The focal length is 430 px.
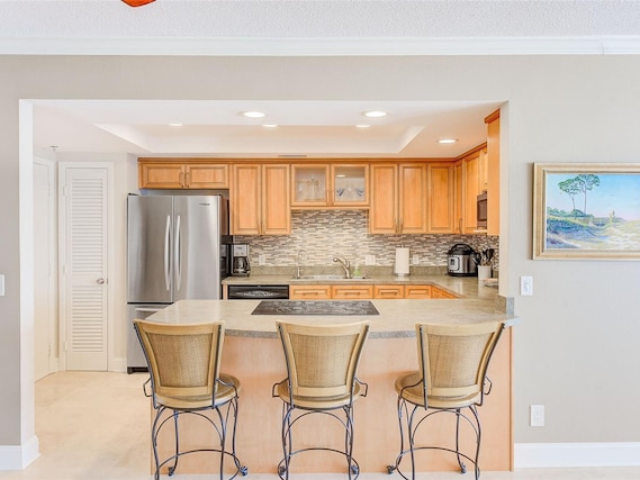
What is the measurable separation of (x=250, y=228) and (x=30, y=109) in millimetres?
2408

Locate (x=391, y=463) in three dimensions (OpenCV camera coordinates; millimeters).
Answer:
(411, 1277, 2476)

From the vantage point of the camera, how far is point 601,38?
8.01 ft

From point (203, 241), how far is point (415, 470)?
9.09 feet

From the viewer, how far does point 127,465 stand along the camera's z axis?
103 inches

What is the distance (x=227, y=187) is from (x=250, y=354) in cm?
262

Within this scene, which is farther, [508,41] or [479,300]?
[479,300]

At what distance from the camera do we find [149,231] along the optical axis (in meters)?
4.27

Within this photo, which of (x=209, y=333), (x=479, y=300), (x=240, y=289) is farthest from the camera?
(x=240, y=289)

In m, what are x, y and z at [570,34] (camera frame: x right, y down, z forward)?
(1.39, -1.14, 2.40)

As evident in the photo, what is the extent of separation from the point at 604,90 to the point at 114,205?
13.9 feet

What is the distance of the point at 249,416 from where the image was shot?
2.48m

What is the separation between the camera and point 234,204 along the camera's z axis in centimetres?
470

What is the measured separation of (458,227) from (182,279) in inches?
114

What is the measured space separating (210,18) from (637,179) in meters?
2.52

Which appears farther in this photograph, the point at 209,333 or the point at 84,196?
the point at 84,196

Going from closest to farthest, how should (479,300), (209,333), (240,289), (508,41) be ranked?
(209,333) → (508,41) → (479,300) → (240,289)

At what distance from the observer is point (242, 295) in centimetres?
437

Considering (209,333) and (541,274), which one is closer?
(209,333)

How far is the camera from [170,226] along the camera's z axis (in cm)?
424

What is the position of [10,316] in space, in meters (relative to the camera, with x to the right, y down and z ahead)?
(-1.80, 0.45, 2.56)

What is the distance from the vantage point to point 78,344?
446 centimetres

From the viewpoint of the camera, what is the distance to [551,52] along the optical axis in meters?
2.49
